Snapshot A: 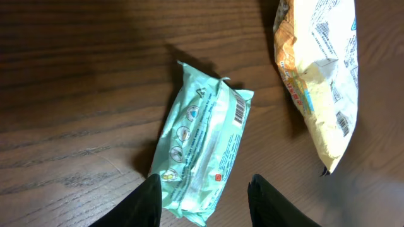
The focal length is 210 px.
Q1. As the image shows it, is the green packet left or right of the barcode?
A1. left

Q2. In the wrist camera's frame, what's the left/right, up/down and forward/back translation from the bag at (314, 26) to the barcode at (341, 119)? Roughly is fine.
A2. 5 centimetres to the right, 9 centimetres down, 3 centimetres forward

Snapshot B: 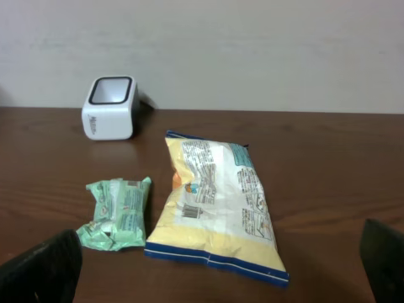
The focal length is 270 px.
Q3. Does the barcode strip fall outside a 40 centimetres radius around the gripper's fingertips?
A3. no

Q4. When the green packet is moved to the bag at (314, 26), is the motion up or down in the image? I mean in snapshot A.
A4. up

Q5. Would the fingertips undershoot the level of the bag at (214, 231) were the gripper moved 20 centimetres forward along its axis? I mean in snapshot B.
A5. no

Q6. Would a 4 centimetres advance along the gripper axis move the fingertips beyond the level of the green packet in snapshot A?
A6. no

